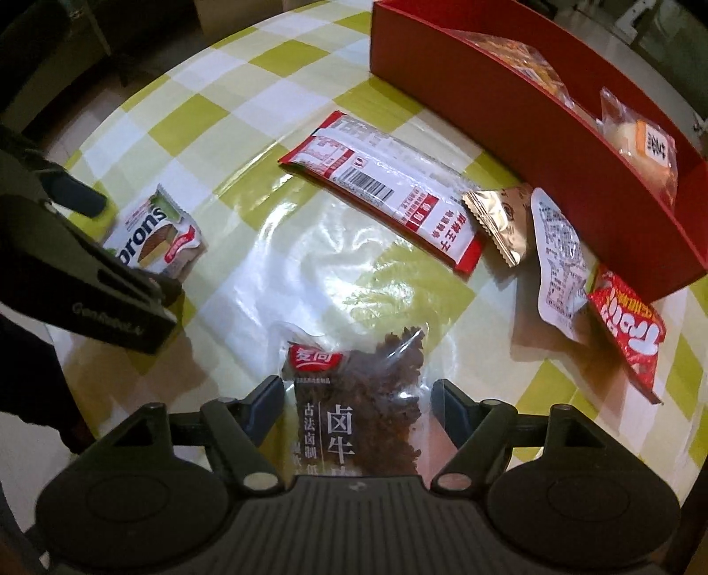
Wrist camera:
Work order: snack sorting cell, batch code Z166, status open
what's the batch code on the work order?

The batch code is Z166.

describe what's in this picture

A black gripper is over a clear-and-dark snack packet on a table with a checked cover, with other wrapped snacks scattered around, a red box at the top right and another black robot gripper at the left.

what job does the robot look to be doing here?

It looks like it's picking up packaged snacks from the table, possibly to put them in the red box.

Can you measure the red rectangular box at (x=509, y=132) to the green-and-white checked tabletop at (x=274, y=70) (cm)?

Approximately 19.6 centimeters.

Who's closer to the camera, the spot at (x=298, y=197) or the spot at (x=248, y=60)?

The spot at (x=298, y=197), by the look of it.

please estimate depth for the red rectangular box at (x=509, y=132)
I need it in cm.

Its depth is about 17.3 centimeters.

Okay, the green-and-white checked tabletop at (x=274, y=70) versus the spot at (x=629, y=282): which one's closer to the camera?

Going with the spot at (x=629, y=282).

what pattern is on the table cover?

It has a green and white check pattern.

